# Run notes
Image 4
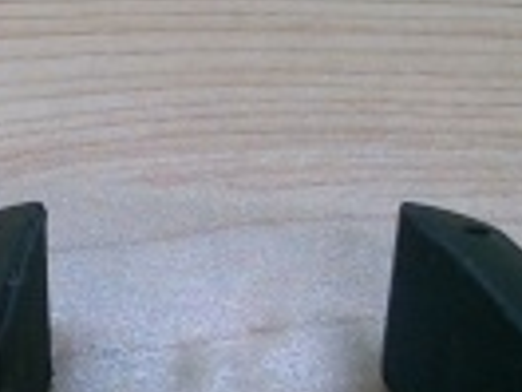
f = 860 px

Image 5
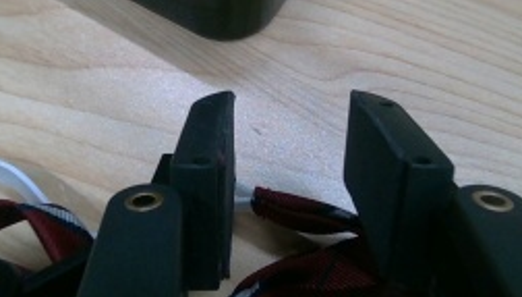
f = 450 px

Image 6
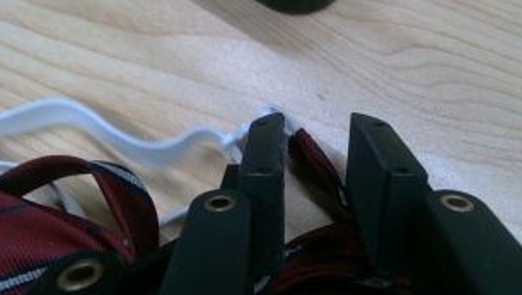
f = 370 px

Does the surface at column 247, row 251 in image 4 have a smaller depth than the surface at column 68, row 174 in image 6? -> No.
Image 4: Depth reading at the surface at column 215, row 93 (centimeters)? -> About 13.4 cm.
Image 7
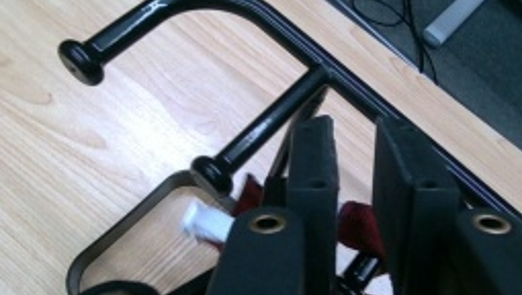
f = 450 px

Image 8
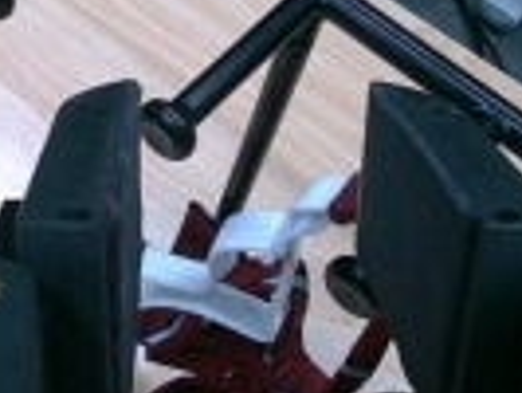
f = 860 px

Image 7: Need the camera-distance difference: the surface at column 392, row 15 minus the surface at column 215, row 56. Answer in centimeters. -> About 100.5 cm.
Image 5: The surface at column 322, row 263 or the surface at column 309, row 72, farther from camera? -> The surface at column 309, row 72.
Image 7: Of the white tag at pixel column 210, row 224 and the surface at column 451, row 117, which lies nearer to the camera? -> The white tag at pixel column 210, row 224.
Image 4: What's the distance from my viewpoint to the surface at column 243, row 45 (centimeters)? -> About 14.0 cm.
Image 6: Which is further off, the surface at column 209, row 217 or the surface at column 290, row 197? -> The surface at column 290, row 197.
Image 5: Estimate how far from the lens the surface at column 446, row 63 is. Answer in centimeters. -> About 14.8 cm.
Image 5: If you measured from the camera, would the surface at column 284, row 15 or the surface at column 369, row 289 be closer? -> The surface at column 369, row 289.
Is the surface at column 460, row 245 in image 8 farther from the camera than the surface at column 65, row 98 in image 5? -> No.
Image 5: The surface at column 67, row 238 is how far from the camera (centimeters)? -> About 9.1 cm.
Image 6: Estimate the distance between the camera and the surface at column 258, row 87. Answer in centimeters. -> About 12.4 cm.
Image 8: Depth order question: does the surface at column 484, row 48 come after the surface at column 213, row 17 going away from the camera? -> Yes.
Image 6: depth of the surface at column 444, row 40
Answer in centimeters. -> About 12.5 cm.
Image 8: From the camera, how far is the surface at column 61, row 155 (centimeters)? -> About 8.6 cm.
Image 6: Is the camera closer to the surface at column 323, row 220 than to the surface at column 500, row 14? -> Yes.
